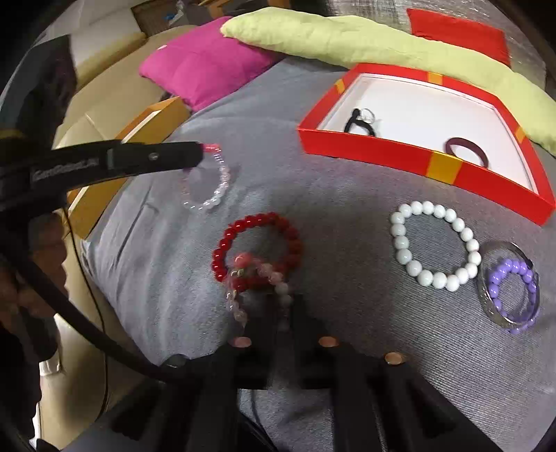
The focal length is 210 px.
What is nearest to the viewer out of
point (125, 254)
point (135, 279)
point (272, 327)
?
point (272, 327)

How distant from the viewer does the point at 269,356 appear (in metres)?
0.075

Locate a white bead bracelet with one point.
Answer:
[434,247]

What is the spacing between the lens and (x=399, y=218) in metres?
0.123

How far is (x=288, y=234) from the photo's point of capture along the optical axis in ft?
0.468

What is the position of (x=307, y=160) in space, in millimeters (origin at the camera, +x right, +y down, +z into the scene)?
(24, -78, 186)

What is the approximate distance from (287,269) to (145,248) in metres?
0.166

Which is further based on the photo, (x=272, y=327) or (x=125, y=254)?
(x=125, y=254)

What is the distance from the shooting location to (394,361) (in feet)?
0.211

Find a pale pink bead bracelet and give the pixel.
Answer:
(259,278)

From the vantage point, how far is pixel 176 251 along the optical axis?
17.6 cm

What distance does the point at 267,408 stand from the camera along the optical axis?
0.330 ft

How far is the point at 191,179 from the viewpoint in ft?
0.732

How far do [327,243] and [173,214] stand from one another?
0.161 metres

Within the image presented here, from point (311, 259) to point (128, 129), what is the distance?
600 millimetres

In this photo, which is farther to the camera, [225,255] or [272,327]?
[225,255]

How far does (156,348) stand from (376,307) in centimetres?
17.8

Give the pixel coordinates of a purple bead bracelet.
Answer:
(511, 292)

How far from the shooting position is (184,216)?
0.193 m

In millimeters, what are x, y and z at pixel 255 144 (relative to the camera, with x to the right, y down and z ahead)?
(-29, -114, 222)

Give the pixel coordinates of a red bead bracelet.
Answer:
(257, 249)
